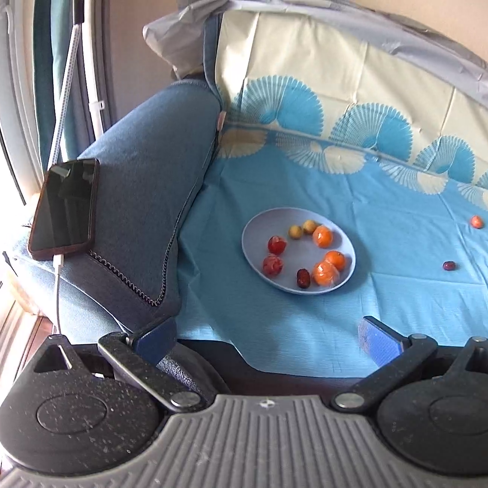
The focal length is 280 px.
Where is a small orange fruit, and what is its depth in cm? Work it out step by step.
Position in the image: (336, 258)
Opposite edges: (327, 252), (345, 266)
Size in pixels = sqrt((345 - 327)**2 + (266 - 252)**2) = 23 px
Actual size ~ 3.9 cm
Distance from the camera = focal length * actual size / size in pixels = 280 * 3.9 / 23 = 47.5 cm
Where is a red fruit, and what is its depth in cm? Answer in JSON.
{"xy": [276, 244], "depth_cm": 46.5}
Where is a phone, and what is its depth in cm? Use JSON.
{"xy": [63, 219], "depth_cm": 23.8}
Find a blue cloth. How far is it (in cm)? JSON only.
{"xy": [395, 243], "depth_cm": 55.2}
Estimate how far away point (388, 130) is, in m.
0.731
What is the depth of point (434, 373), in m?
0.081
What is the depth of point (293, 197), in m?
0.605
